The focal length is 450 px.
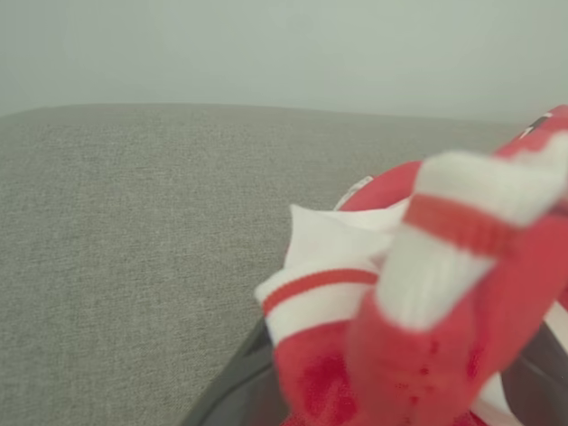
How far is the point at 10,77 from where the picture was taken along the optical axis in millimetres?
457

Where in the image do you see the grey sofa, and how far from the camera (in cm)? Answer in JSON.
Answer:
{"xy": [42, 254], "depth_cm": 22.3}

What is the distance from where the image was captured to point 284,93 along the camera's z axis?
19.84 inches

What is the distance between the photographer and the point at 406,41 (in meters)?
0.465

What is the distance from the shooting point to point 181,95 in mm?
492

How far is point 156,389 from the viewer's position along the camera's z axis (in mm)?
173

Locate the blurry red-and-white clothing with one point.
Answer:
(448, 325)

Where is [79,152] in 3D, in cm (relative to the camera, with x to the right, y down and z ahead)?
(-11.4, -3.5, 28.4)

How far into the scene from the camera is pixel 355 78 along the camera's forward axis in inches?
19.56

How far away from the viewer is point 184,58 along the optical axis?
46.1 cm

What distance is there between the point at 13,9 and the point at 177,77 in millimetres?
134

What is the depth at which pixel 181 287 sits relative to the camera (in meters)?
0.206

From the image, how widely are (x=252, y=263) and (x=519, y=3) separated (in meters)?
0.422

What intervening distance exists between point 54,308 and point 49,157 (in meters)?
0.111

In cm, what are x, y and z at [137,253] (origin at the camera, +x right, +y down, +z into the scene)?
(-6.5, 1.8, 22.1)

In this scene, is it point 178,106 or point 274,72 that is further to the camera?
point 274,72

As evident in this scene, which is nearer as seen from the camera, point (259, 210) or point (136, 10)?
point (259, 210)

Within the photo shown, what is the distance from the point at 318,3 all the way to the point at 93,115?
0.232 m

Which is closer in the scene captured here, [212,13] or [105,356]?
[105,356]
